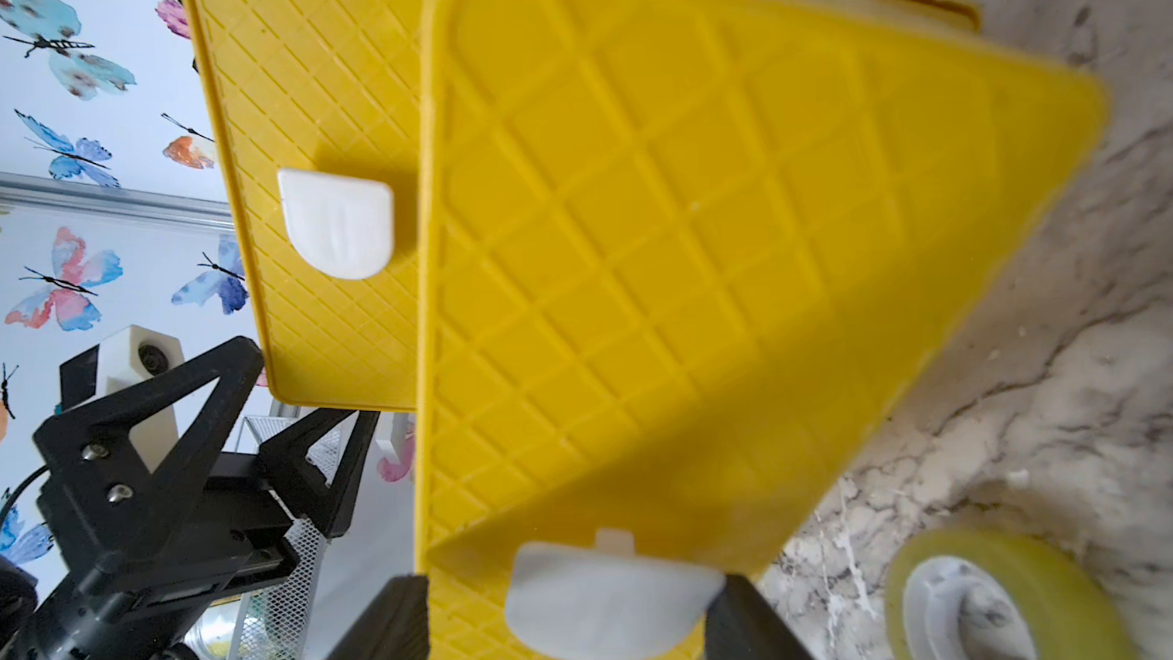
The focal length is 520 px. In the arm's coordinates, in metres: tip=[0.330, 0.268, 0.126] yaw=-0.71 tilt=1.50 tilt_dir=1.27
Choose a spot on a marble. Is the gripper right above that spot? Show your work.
Marble: pixel (1091, 425)
Spot straight below the gripper: (1048, 638)
Gap right in the picture ≈ 0.022 m
Gap up in the picture ≈ 0.037 m
Picture right, in the arm's axes = (cos(yaw), sin(yaw)) = (cos(-0.71), sin(-0.71)) = (0.758, -0.652)
Picture up, in the arm's axes = (-sin(yaw), cos(yaw)) = (0.652, 0.758)
Move = gap right × picture right + gap up × picture up = 0.022 × (0.758, -0.652) + 0.037 × (0.652, 0.758) = (0.041, 0.014) m
Target = tip + move = (0.330, 0.268) + (0.041, 0.014) = (0.371, 0.282) m
Distance to move = √(0.041² + 0.014²) = 0.043 m
Lined up (within 0.02 m)? 0.043 ≥ 0.02, so no
